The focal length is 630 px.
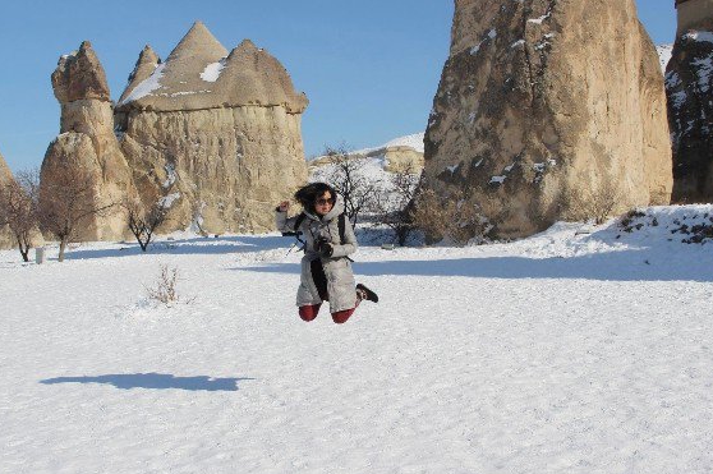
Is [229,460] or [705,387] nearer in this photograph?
[229,460]

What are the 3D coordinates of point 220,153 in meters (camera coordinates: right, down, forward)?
(-8.96, -5.46, 41.52)

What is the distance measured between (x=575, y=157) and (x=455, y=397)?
1772cm

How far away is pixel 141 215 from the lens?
3758 centimetres

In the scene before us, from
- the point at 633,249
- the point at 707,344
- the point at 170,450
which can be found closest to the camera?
the point at 170,450

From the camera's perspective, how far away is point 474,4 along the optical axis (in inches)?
950

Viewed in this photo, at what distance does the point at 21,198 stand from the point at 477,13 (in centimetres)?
2052

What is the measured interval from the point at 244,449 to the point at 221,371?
2450 mm

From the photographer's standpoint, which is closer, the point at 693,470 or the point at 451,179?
the point at 693,470

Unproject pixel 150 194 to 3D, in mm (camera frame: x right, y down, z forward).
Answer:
(-12793, -2613, 39001)

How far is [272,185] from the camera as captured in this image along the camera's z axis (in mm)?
42463

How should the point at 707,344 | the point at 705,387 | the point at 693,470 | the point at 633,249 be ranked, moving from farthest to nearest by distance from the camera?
the point at 633,249 → the point at 707,344 → the point at 705,387 → the point at 693,470

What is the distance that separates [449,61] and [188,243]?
15.6 metres

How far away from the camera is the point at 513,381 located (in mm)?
5251

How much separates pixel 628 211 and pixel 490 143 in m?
5.22

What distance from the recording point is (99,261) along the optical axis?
74.4ft

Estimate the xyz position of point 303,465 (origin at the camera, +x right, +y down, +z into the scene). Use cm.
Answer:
(-30, 130, 359)

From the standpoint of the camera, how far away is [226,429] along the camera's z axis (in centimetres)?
436

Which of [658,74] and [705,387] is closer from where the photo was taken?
[705,387]

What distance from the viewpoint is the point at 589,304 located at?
30.5 ft

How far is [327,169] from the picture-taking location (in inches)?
2367

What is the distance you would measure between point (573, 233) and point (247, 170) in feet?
89.5

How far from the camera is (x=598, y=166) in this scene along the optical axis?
21.3m
